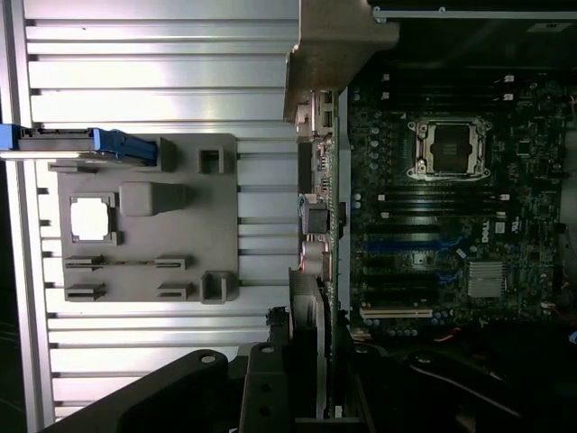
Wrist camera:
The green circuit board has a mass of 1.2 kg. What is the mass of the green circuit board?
1.2 kg
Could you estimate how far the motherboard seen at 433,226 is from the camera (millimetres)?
About 429 mm.
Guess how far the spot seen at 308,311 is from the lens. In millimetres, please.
About 130 mm.
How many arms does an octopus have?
An octopus has eight arms.
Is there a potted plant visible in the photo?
No, there is no potted plant visible in the photo.
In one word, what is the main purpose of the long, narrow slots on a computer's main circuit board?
Connecting
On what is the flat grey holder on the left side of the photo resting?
On a ridged metallic surface
